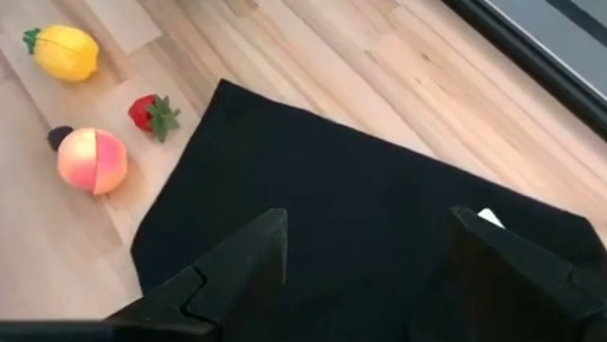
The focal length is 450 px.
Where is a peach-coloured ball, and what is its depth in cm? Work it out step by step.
Location: (92, 153)
Edges: (92, 128), (92, 192)
Span in pixels = 192 - 128 = 64 px
Physical span ≈ 5.1 cm
Depth = focal length × physical span / span in pixels = 450 × 5.1 / 64 = 35.9 cm
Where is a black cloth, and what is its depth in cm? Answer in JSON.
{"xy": [367, 193], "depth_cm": 38.5}
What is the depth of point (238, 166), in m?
0.392
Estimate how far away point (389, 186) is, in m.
0.388
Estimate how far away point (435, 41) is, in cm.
46.1
